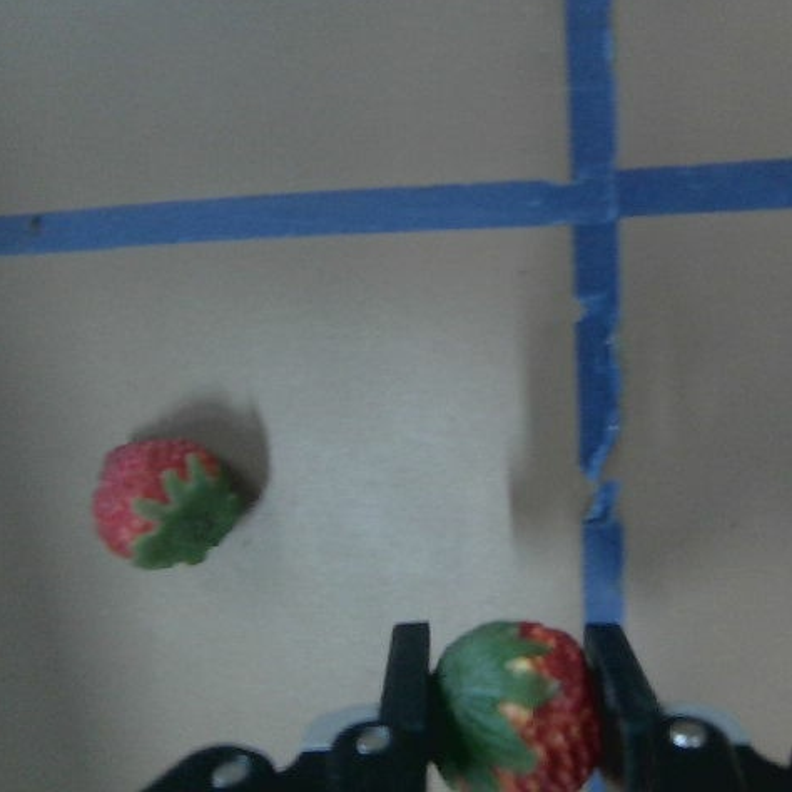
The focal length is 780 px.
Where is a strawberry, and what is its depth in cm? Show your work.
Pixel: (515, 709)
Edges: (433, 706), (595, 706)
Size in pixels = 595 - 433 = 162 px
Actual size: about 2.7 cm
Distance = focal length * actual size / size in pixels = 780 * 2.7 / 162 = 13.0 cm
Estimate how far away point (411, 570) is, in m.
0.194
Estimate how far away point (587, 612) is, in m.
0.187
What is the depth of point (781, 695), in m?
0.182
